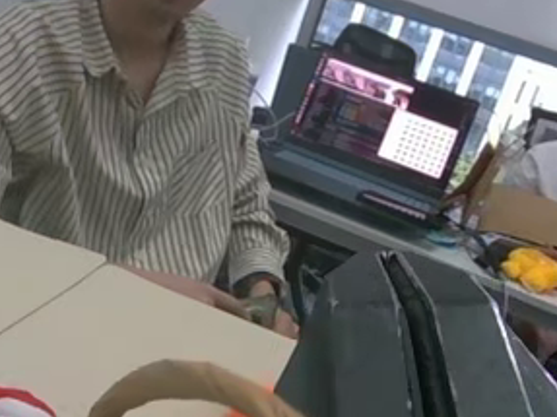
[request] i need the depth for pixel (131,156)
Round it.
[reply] It's about 111 cm away.
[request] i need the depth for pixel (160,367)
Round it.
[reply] It's about 7 cm away.
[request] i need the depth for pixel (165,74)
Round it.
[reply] It's about 111 cm away.
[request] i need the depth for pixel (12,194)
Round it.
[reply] It's about 108 cm away.
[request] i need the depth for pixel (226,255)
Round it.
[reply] It's about 123 cm away.
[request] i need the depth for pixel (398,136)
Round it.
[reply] It's about 162 cm away.
